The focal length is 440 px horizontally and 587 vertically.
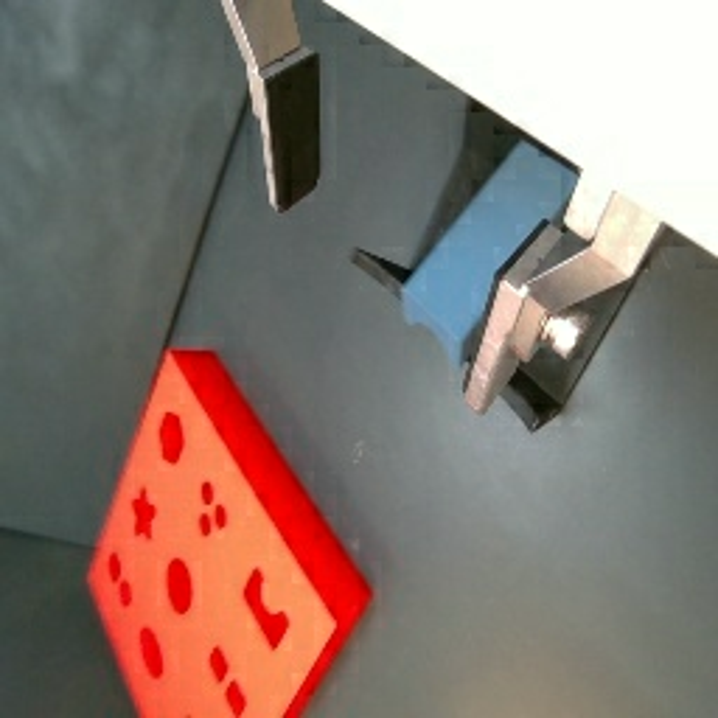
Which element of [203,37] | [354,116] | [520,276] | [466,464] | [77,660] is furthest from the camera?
[77,660]

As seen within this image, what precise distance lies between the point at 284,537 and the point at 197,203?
9.88 inches

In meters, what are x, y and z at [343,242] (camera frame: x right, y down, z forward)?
(-0.006, -0.070, 0.344)

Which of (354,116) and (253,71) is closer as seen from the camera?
(253,71)

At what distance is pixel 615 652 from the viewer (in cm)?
24.4

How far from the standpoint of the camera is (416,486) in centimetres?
31.0

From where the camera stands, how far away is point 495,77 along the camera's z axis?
0.248 feet

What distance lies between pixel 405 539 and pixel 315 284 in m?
0.164

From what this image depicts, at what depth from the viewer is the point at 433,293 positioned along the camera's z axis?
0.719ft

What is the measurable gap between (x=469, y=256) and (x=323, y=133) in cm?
18.3

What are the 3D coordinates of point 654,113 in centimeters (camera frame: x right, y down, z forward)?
(4.3, -2.6, 6.1)

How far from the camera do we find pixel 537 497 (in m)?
0.266

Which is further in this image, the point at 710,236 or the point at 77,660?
the point at 77,660

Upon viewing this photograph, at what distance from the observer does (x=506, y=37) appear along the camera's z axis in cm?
7.2

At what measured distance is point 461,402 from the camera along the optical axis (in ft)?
0.959

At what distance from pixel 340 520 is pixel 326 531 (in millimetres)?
13

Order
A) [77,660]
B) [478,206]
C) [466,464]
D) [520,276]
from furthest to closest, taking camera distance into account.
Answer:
1. [77,660]
2. [466,464]
3. [478,206]
4. [520,276]

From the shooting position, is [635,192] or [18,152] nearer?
[635,192]

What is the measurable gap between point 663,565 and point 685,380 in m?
0.075

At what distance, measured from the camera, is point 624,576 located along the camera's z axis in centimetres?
24.1

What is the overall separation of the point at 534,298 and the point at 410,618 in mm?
258

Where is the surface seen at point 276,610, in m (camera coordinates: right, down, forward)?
(-0.054, 0.134, 0.315)

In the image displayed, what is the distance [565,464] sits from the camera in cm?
25.8
